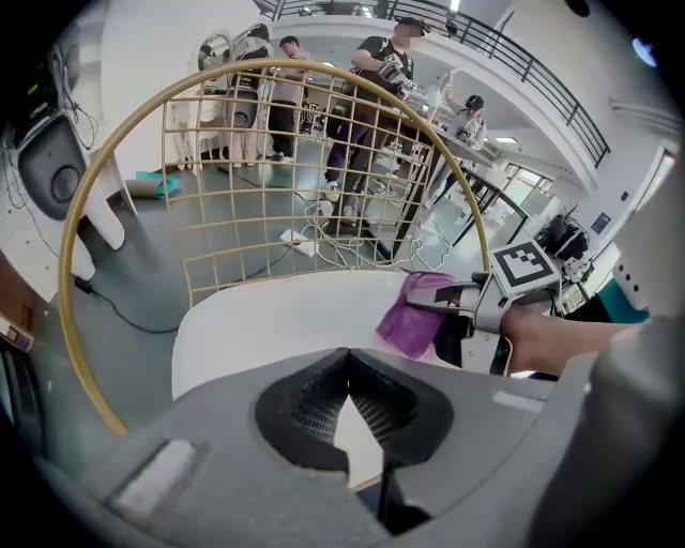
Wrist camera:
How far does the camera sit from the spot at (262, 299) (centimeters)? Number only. 20.6
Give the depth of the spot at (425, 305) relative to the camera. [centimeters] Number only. 19.5
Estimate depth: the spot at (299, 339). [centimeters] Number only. 19.3
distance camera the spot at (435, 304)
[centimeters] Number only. 18.3
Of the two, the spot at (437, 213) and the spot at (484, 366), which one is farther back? spot at (437, 213)
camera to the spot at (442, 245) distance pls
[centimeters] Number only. 143.7
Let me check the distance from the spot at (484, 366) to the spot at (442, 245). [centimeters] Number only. 158.8
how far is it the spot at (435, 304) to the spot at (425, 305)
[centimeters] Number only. 1.5
